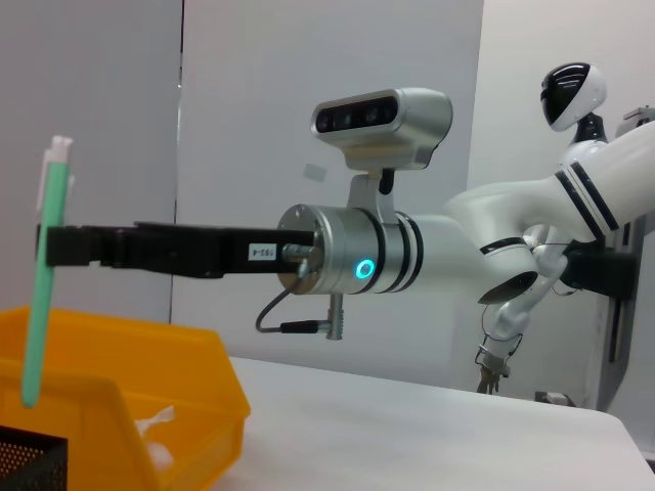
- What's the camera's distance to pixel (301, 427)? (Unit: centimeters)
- 63.4 cm
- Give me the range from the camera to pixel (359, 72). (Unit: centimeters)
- 83.9 cm
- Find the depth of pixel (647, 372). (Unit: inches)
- 74.5 in
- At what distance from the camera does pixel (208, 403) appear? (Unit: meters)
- 0.509 m
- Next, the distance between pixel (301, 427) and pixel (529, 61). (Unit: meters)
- 2.164 m
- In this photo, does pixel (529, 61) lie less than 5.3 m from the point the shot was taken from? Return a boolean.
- true
